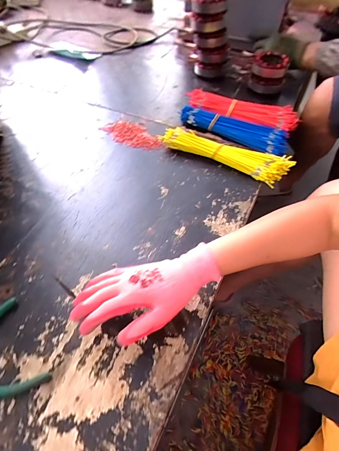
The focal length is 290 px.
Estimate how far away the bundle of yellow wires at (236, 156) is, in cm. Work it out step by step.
Endpoints: (159, 138), (287, 173)
Physical span ≈ 27.8 cm
Span in the image = √((287 − 159)² + (173 − 138)²) = 133 px
Depth = focal length × physical span ÷ span in the image = 290 × 27.8 ÷ 133 = 60.6 cm
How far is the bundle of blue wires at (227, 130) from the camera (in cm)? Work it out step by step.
Endpoints: (180, 117), (288, 145)
Physical span ≈ 25.1 cm
Span in the image = √((288 − 180)² + (145 − 117)²) = 112 px
Depth = focal length × physical span ÷ span in the image = 290 × 25.1 ÷ 112 = 65.0 cm
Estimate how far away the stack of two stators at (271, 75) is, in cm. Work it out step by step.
Endpoints: (273, 52), (261, 94)
Physical span ≈ 11.5 cm
Span in the image = √((273 − 261)² + (94 − 52)²) = 44 px
Depth = focal length × physical span ÷ span in the image = 290 × 11.5 ÷ 44 = 75.8 cm
